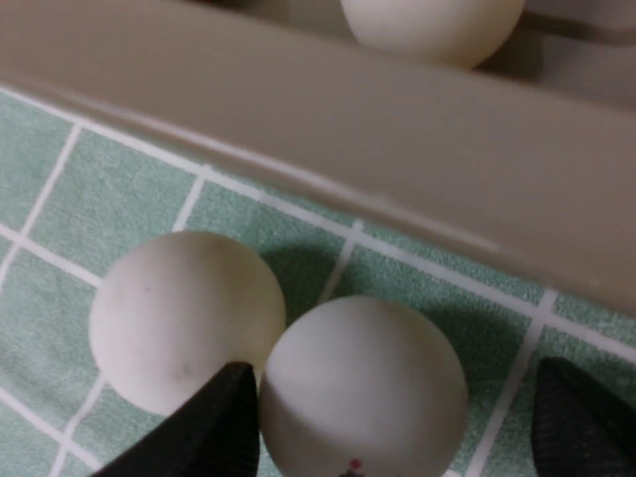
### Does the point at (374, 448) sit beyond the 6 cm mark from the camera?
yes

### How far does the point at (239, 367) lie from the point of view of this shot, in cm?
The point at (239, 367) sits about 11.3 cm away.

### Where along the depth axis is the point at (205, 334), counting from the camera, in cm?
Estimated at 11.5 cm.

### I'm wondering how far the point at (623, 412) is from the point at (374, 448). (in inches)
Estimated: 1.5 in.

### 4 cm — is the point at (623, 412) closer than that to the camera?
no

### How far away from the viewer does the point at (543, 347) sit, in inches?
The point at (543, 347) sits about 4.8 in away.

